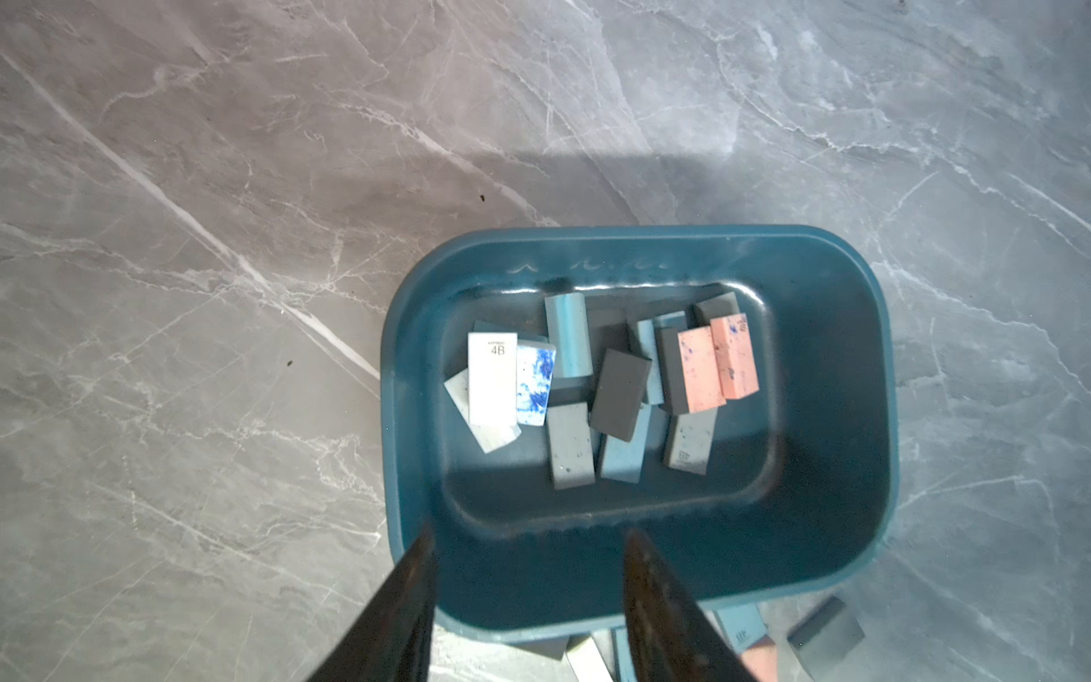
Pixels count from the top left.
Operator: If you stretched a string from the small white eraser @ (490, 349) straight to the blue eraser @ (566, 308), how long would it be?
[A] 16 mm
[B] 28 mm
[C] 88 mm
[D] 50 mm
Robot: D
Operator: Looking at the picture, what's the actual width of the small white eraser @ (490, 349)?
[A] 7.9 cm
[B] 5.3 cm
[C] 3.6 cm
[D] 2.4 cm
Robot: D
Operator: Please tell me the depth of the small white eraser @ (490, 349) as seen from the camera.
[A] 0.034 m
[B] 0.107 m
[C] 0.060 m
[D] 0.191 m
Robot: D
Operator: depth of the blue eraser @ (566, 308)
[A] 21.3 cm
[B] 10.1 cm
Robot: A
